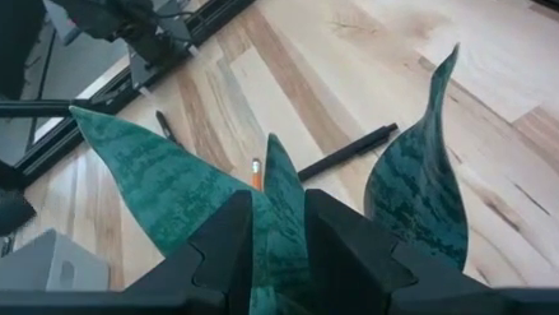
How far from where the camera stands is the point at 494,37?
37.8 centimetres

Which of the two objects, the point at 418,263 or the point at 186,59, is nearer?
the point at 418,263

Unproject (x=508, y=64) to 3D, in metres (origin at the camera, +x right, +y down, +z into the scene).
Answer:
(0.189, -0.078, 0.356)

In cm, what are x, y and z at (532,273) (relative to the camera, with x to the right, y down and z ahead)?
(15.4, 7.0, 27.2)

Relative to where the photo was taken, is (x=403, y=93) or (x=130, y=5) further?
(x=130, y=5)

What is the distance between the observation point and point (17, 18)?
3.795 metres

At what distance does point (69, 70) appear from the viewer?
3485 mm

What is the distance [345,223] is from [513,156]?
0.276 metres

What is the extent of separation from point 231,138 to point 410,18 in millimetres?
239

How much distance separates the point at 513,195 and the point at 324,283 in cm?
25.1

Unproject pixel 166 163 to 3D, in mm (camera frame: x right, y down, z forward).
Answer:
(-46, 2, 162)

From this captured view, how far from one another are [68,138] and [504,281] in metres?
0.685

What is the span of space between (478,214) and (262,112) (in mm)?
259

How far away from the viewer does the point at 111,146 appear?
15.2 centimetres

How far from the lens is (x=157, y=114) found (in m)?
0.608

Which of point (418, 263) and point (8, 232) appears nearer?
point (418, 263)

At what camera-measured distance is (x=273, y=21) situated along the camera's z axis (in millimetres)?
587

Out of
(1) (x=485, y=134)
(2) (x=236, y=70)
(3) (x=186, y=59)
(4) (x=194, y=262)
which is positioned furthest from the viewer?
(3) (x=186, y=59)

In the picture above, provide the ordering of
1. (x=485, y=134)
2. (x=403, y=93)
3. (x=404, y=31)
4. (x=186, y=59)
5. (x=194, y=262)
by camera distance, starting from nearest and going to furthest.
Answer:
(x=194, y=262)
(x=485, y=134)
(x=403, y=93)
(x=404, y=31)
(x=186, y=59)

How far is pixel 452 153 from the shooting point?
13.40 inches

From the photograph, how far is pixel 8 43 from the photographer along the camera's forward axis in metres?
3.724

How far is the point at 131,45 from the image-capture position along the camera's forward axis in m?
0.642

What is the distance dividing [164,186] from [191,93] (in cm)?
45.8
